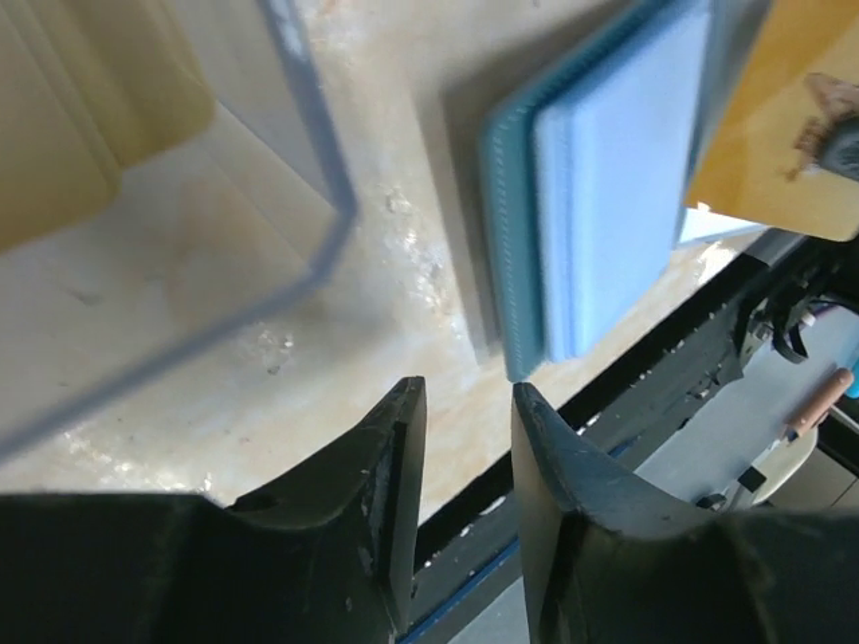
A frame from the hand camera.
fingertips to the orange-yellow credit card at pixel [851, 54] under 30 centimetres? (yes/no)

Yes.

